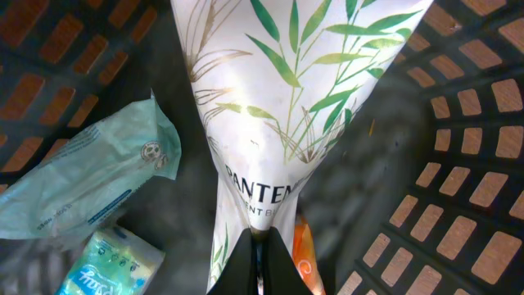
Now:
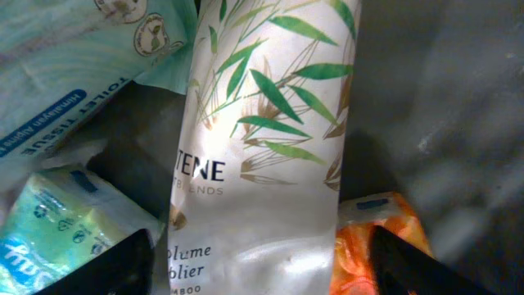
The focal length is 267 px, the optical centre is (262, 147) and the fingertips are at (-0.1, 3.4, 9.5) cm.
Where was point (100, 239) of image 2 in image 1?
[134, 262]
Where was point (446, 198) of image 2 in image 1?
[320, 221]
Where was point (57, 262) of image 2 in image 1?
[112, 278]
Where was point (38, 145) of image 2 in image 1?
[105, 216]
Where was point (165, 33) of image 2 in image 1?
[167, 157]
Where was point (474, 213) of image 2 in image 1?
[334, 228]
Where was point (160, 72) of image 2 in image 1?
[163, 171]
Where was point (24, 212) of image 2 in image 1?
[93, 252]
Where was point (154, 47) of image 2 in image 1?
[162, 164]
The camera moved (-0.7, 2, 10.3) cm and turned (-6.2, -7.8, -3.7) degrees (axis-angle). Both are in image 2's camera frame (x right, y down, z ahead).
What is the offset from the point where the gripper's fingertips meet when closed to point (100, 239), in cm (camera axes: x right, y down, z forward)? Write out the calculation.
Same point in image 1: (134, 262)
Lens distortion: small
Corrected for the turn = (134, 262) rotated by (6.2, 7.8, 3.7) degrees = (174, 218)
Shift in x = 174 − 100 = 74 px
Pixels from centre = 174 − 262 = -88 px
Depth = (focal length × move right − pixels from centre × move ahead) / shift = (267 × (-0.7) − (-88) × 10.3) / 74 = (-186.9 − (-906.4)) / 74 = 719.5 / 74 = 9.7 cm
Right of the camera = (x − centre x) × depth / focal length = (100 − 262) × 9.7 / 267 = -5.9 cm
Down from the camera = (y − centre y) × depth / focal length = (239 − 147) × 9.7 / 267 = 3.3 cm
From the fingertips = (right, down, depth) − fingertips = (-5.9, 3.3, 9.7) − (-0.1, 3.4, 9.5) = (-5.8, -0.1, 0.2) cm
Would closing now pinch that exact spot? no
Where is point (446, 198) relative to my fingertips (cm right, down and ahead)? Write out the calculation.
Same point in image 1: (320, 221)
Lens distortion: small
Corrected for the turn = (320, 221) rotated by (6.2, 7.8, 3.7) degrees = (353, 198)
Shift in x = 353 − 446 = -93 px
Pixels from centre = 353 − 262 = 91 px
Depth = (focal length × move right − pixels from centre × move ahead) / shift = (267 × (-0.7) − 91 × 10.3) / (-93) = (-186.9 − 937.3) / (-93) = -1124.2 / (-93) = 12.1 cm
Right of the camera = (x − centre x) × depth / focal length = (446 − 262) × 12.1 / 267 = 8.3 cm
Down from the camera = (y − centre y) × depth / focal length = (198 − 147) × 12.1 / 267 = 2.3 cm
From the fingertips = (right, down, depth) − fingertips = (8.3, 2.3, 12.1) − (-0.1, 3.4, 9.5) = (8.4, -1.1, 2.6) cm
Would closing now pinch that exact spot? no
